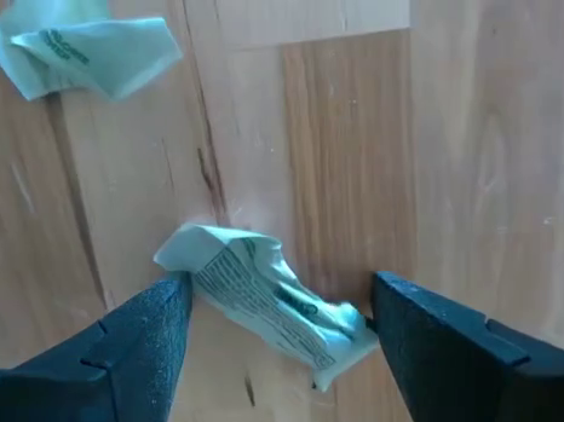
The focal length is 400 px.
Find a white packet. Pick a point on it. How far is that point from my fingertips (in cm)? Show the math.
Where the fingertips would meet: pixel (287, 285), depth ≈ 10.9 cm
White packet: pixel (243, 277), depth ≈ 10.3 cm
Forward = object depth - fingertip depth = 10.3 - 10.9 = -0.6 cm
Right of the fingertips ≈ -1.2 cm
Down from the fingertips ≈ -0.3 cm
Straight-line distance = sqrt(forward^2 + right^2 + down^2) = sqrt((-0.6)^2 + (-1.2)^2 + (-0.3)^2) = 1.4 cm
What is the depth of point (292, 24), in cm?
9.4
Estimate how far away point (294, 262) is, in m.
0.107
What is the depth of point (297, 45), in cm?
9.5
